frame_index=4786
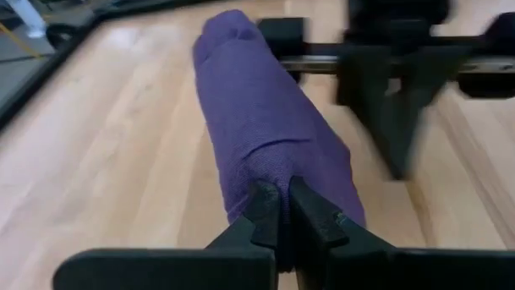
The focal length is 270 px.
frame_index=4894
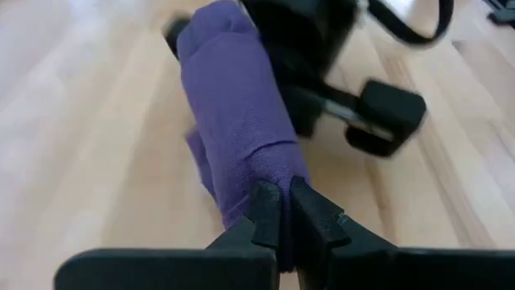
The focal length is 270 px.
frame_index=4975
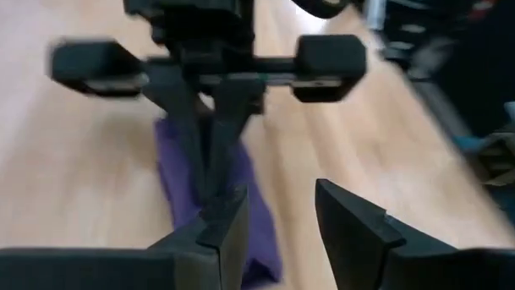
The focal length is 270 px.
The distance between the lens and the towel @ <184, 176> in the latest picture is 171 mm.
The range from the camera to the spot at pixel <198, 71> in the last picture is 171 mm.
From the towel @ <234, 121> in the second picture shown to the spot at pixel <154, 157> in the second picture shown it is 140 mm.
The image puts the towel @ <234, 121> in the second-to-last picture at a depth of 116 mm.
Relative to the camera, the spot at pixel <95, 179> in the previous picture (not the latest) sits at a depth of 218 mm.
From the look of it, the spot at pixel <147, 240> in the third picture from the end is 238 mm from the camera.
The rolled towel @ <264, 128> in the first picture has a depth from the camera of 105 mm.
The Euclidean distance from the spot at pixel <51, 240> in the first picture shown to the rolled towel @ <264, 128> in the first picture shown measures 267 mm.
